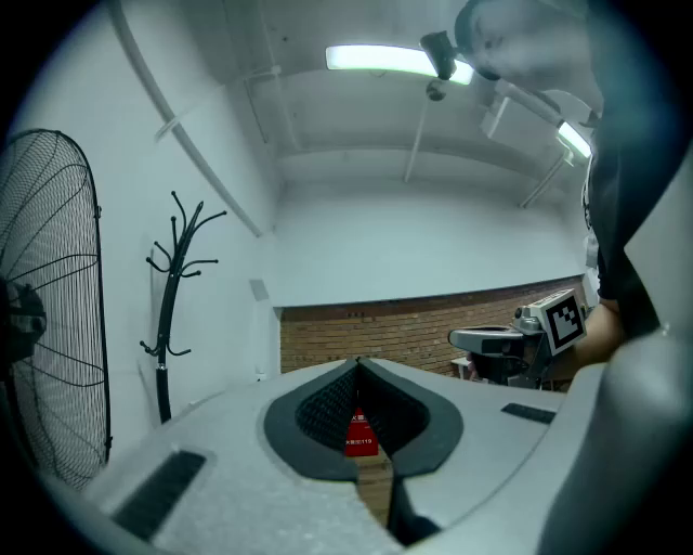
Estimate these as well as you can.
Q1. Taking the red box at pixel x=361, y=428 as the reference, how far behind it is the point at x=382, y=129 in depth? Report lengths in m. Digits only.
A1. 0.67

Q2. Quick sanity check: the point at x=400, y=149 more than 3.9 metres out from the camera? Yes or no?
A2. No.

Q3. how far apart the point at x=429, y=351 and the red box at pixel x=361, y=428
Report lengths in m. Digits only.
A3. 0.98

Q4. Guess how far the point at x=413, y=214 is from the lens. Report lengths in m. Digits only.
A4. 1.81

